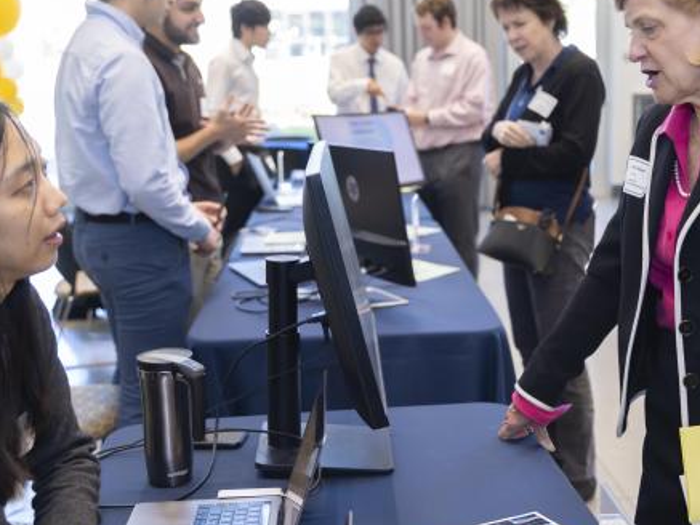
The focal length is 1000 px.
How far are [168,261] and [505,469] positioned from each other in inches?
56.2

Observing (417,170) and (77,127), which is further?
(417,170)

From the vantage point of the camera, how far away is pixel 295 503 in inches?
44.8

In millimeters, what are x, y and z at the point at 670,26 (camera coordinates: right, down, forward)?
(404, -299, 1233)

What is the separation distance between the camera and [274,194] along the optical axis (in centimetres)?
422

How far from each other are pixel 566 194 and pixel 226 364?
3.75ft

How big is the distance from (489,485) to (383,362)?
78cm

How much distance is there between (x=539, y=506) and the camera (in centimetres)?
121

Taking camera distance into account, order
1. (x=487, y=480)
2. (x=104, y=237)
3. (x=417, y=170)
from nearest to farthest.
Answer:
(x=487, y=480), (x=104, y=237), (x=417, y=170)

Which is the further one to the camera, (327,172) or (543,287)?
(543,287)

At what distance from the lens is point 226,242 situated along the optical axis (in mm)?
4322

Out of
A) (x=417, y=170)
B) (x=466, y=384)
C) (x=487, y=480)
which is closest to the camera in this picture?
(x=487, y=480)

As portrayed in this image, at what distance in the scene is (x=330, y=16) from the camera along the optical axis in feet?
27.3

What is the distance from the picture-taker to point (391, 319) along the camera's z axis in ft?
7.23

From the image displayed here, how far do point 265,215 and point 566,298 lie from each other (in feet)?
5.35

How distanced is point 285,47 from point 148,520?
24.4 ft

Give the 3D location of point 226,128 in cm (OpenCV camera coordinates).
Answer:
(-35, -38, 290)

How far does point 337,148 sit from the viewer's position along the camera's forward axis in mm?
2331

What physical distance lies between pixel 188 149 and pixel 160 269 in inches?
19.6

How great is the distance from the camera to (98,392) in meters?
2.92

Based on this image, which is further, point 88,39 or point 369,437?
point 88,39

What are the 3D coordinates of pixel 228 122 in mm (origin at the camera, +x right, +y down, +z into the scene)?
(-342, -398, 2893)

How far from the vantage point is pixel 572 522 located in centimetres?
116
